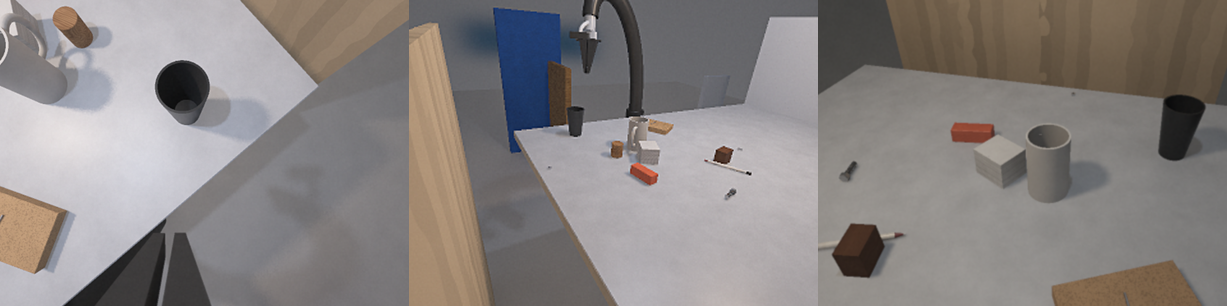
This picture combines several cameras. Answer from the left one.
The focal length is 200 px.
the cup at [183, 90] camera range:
30.2 cm
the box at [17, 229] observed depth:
28.5 cm
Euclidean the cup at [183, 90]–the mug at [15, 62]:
21.2 cm
